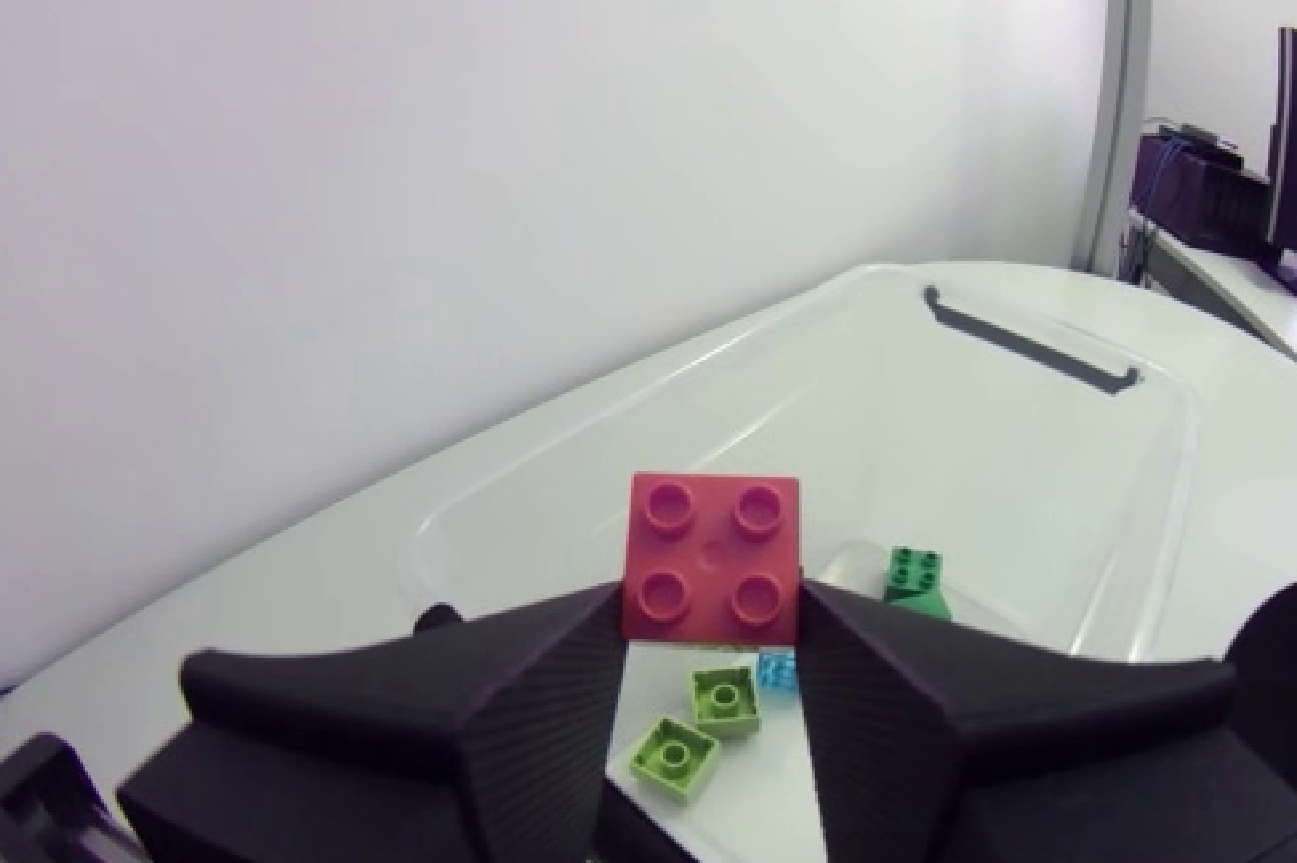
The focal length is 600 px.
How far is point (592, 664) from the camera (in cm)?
8.0
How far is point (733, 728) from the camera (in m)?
0.270
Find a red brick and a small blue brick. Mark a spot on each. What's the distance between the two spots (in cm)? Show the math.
Red brick: pixel (712, 558), depth ≈ 10.4 cm
Small blue brick: pixel (776, 675), depth ≈ 29.7 cm
Offset across the image ≈ 11.0 cm
Depth offset = 29.7 - 10.4 = 19.3 cm
Total distance = √(offset across the image² + depth offset²) = √(11.0² + 19.3²) = 22.2 cm
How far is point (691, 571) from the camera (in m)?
0.103
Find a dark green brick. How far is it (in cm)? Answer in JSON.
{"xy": [917, 571], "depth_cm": 33.5}
